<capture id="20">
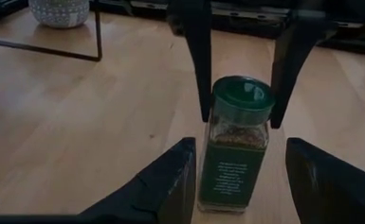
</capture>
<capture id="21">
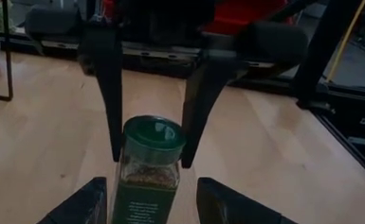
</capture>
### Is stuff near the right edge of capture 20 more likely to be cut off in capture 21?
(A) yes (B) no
(B)

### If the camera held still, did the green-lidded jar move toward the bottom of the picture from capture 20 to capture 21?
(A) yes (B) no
(A)

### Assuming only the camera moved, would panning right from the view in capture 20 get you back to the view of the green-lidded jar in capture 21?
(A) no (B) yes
(B)

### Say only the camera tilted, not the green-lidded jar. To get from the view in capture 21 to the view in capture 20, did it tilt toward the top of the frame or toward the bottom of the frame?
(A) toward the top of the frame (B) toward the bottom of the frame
(B)

